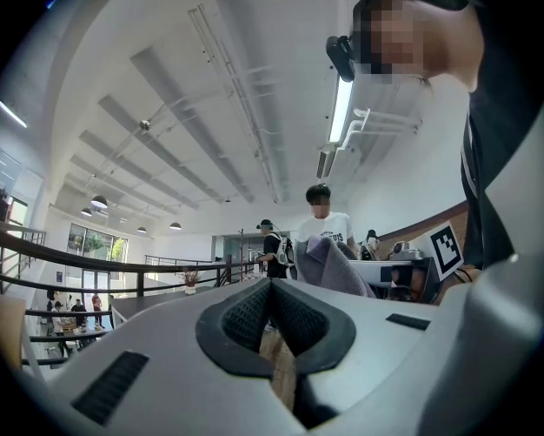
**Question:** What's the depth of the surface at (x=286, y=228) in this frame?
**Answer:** about 547.5 cm

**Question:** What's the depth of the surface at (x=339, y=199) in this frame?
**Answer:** about 514.3 cm

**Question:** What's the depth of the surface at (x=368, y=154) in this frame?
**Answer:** about 262.2 cm

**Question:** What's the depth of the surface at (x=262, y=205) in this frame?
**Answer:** about 587.1 cm

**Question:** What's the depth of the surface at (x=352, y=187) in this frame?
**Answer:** about 420.0 cm

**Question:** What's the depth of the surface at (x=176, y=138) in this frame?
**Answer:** about 255.6 cm

